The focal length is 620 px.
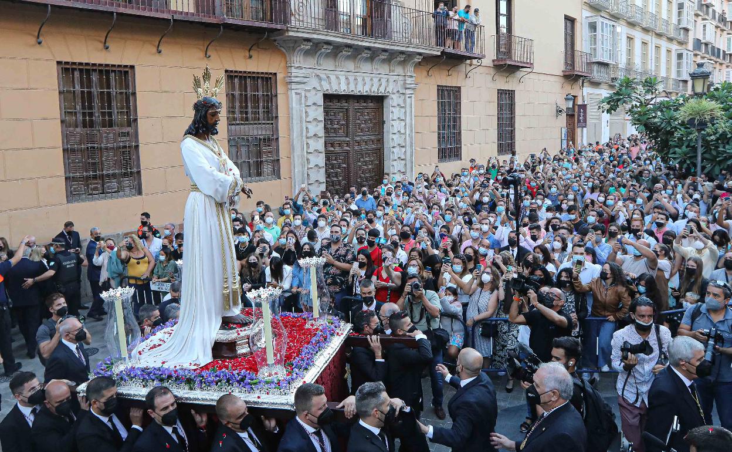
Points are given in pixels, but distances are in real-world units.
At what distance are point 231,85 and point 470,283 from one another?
8730 mm

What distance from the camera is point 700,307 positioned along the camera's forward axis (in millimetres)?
5836

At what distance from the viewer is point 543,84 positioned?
2680cm

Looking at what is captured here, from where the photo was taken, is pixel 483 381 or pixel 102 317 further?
pixel 102 317

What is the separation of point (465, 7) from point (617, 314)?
16.5m

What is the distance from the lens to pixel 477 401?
455 cm

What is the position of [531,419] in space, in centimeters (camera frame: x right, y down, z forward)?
(151, 176, 563)

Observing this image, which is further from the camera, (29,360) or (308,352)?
(29,360)

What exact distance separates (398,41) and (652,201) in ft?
28.2

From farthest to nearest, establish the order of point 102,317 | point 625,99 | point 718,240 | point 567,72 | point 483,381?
point 567,72
point 625,99
point 102,317
point 718,240
point 483,381

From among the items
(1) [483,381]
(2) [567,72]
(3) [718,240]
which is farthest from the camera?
(2) [567,72]

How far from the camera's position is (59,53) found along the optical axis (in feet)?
36.2

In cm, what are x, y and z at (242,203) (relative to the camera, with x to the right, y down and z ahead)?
(-286, -51, 1432)

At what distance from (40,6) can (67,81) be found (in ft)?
4.36

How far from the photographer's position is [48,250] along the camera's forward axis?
946 cm

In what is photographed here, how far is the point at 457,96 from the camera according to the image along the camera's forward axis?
2173 cm

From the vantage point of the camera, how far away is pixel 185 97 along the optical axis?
13.2 m

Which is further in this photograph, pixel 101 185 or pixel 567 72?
pixel 567 72

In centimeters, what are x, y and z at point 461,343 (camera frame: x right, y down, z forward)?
(111, 136, 720)

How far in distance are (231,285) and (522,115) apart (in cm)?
2238

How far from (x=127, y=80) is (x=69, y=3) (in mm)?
1954

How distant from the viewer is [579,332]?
7.02 metres

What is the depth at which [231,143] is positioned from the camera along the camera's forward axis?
559 inches
